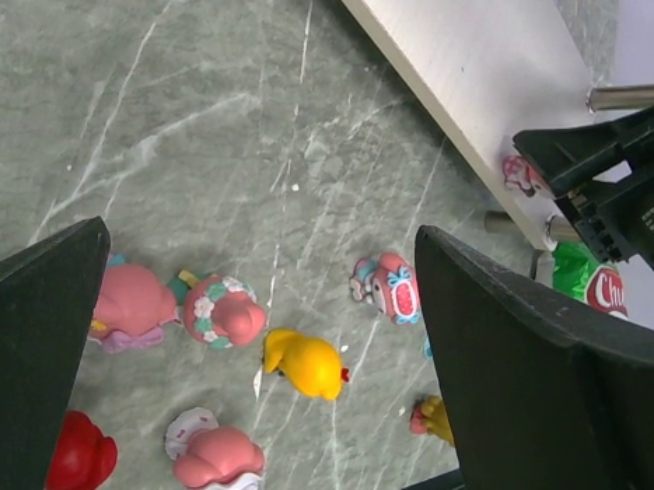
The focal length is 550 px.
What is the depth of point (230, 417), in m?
0.372
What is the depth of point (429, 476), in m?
0.524
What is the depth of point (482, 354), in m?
0.097
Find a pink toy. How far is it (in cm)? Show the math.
Position in the image: (220, 465)
Endpoints: (168, 454), (262, 454)
Apparent size = 262 - 168 = 94 px
Real size ≈ 5.7 cm
Distance from the camera = focal length × real size / apparent size = 550 × 5.7 / 94 = 33.4 cm
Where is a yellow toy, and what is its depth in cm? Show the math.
Position in the image: (304, 360)
Endpoints: (265, 343), (344, 382)
Apparent size = √((344 - 265)² + (382 - 343)²) = 88 px
Real size ≈ 6.1 cm
Distance from the camera = focal length × real size / apparent size = 550 × 6.1 / 88 = 38.1 cm
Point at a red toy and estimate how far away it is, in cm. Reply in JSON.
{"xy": [83, 462], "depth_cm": 25.8}
